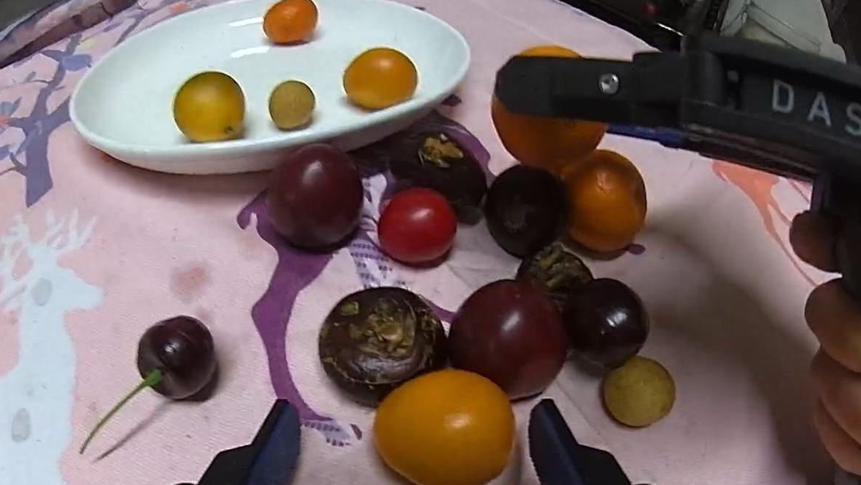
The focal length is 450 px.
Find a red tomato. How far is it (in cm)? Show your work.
Pixel: (418, 224)
Endpoints: (378, 220), (456, 233)
Size in the image = √((456 − 378)² + (233 − 220)²) = 79 px
Actual size ≈ 3.1 cm
Distance from the camera = focal length × actual size ÷ size in the image = 450 × 3.1 ÷ 79 = 17.7 cm
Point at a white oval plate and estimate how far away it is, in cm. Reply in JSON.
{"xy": [149, 85], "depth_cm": 25.1}
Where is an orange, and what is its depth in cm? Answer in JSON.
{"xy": [605, 199], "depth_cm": 17.3}
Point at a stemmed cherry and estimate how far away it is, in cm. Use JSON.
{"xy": [176, 357], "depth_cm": 12.5}
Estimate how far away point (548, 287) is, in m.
0.159
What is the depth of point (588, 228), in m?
0.181
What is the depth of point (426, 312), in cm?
14.5
